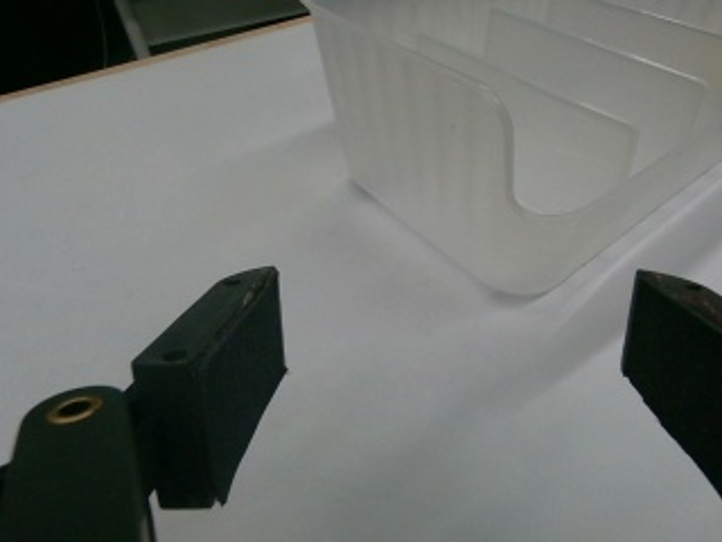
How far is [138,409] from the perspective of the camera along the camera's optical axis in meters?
0.070

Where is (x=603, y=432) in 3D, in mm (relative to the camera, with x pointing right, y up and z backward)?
(82, -55, -158)

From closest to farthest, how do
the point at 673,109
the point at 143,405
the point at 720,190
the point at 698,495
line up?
the point at 143,405, the point at 698,495, the point at 673,109, the point at 720,190

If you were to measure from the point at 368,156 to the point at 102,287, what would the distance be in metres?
0.131

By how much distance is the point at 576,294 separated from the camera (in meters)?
0.200

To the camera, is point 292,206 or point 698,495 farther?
point 292,206

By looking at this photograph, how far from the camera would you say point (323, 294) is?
212 mm

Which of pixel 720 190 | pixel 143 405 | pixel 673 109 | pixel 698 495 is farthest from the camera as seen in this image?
pixel 720 190

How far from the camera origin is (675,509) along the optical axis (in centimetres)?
14.0

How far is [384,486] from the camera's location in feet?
0.506

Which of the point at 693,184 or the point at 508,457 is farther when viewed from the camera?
the point at 693,184

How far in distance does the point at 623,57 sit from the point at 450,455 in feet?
0.622

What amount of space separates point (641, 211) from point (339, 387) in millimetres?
152

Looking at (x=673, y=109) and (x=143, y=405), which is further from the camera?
(x=673, y=109)

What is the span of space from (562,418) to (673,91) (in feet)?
0.493

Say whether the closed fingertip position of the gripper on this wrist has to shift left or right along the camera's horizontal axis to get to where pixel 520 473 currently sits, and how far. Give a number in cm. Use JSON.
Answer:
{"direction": "right", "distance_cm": 3.1}

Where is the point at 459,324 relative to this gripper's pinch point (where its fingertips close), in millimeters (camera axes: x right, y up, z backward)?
(20, -14, -83)

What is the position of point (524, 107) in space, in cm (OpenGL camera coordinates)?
(7.2, 7.2, -20.8)

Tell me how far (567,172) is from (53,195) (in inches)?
10.26

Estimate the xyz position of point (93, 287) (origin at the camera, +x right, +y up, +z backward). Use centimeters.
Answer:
(-11.6, -0.7, -22.4)

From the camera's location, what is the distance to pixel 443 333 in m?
0.193

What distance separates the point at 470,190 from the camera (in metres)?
0.173

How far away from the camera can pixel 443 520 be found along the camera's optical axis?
0.145 metres

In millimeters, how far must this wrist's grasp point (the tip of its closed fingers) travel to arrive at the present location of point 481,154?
66

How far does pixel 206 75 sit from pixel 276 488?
1.000 ft

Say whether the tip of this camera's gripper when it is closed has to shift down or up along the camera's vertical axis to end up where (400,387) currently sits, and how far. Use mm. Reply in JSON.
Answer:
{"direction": "down", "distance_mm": 35}

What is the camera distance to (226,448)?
76 millimetres
